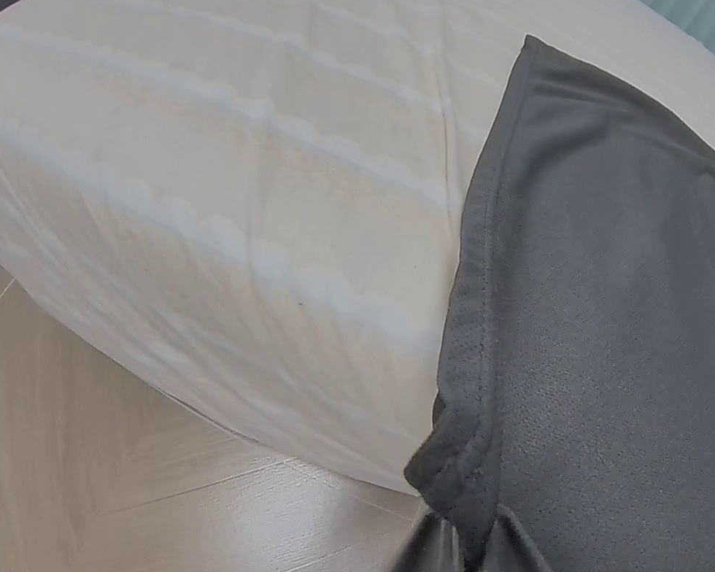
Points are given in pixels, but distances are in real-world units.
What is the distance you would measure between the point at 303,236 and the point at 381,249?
36mm

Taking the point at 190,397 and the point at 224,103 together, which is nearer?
the point at 224,103

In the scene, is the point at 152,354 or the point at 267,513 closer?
the point at 152,354

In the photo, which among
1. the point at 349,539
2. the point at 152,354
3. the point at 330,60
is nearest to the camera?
the point at 330,60

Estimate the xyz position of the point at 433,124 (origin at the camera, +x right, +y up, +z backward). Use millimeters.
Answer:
(43, 102, -228)

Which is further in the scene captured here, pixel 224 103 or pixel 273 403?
pixel 273 403

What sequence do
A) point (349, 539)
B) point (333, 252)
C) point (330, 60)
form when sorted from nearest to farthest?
1. point (333, 252)
2. point (330, 60)
3. point (349, 539)

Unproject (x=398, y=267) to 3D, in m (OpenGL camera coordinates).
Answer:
(0.019, 0.009, -0.175)

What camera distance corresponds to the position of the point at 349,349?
17.7 centimetres

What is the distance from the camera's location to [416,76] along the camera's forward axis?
25.6cm

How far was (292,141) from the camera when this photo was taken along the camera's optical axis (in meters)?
0.205

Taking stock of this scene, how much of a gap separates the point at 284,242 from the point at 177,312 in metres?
0.096

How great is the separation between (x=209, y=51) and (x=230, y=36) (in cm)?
2.4

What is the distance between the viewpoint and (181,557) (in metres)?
0.426

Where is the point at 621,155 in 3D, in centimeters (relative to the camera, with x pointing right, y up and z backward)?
(19.9, 10.8, -24.1)

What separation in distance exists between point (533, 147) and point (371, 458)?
0.253 metres

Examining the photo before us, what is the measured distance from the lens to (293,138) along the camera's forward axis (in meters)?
0.206

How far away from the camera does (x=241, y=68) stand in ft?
0.761

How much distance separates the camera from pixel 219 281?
189 mm

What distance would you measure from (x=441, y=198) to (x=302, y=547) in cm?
48.1

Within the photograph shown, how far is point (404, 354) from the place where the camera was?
168mm

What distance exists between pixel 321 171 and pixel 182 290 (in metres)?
0.097

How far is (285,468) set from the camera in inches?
19.81
